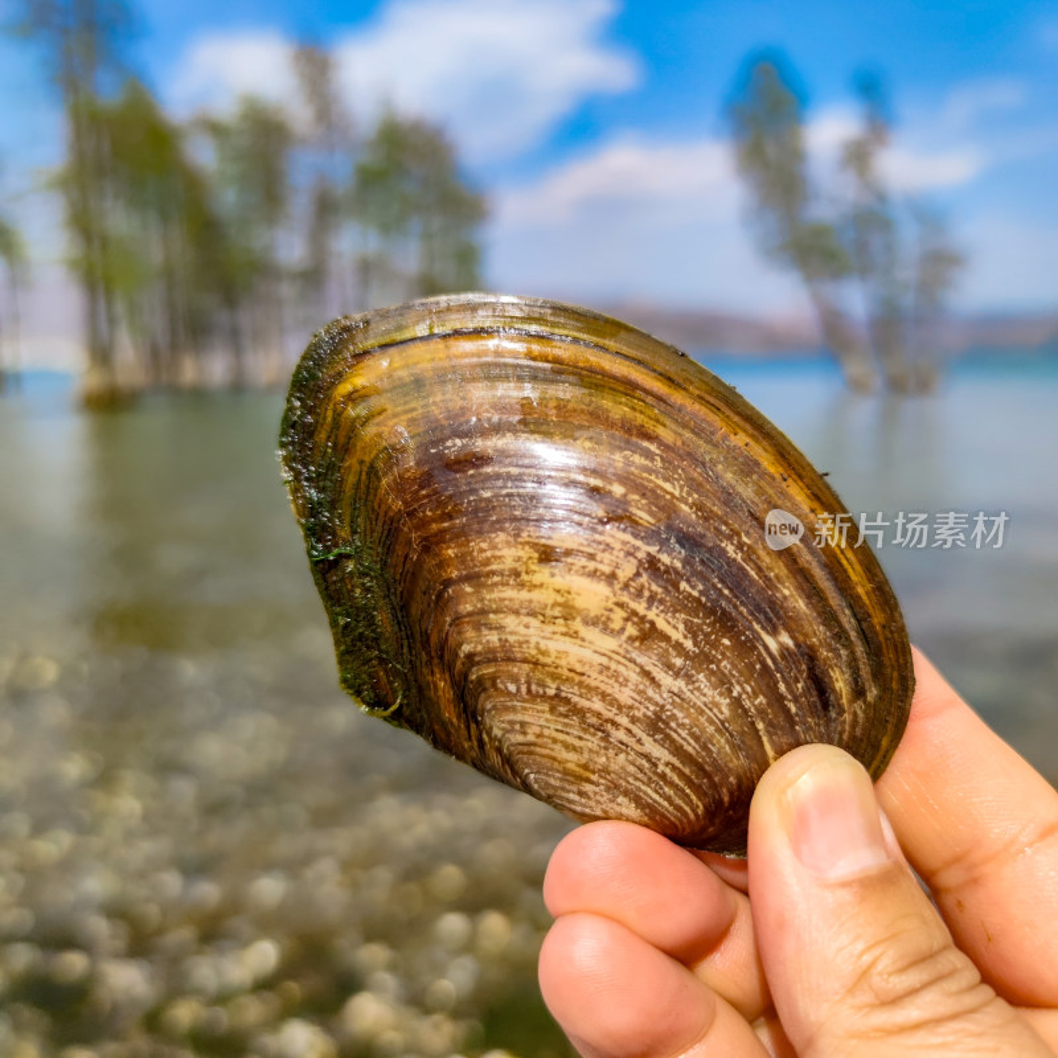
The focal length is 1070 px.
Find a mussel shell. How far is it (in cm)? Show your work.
Position in the image: (582, 565)
Opposite edges: (296, 369), (884, 766)
Size in pixels = √((884 − 296)² + (766 − 369)²) = 709 px
True size ≈ 9.2 cm
Distance from the camera = focal length × true size ÷ size in pixels = 1070 × 9.2 ÷ 709 = 13.9 cm
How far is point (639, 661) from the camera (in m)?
0.137
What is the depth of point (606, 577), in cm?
13.6
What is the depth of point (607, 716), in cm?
13.9
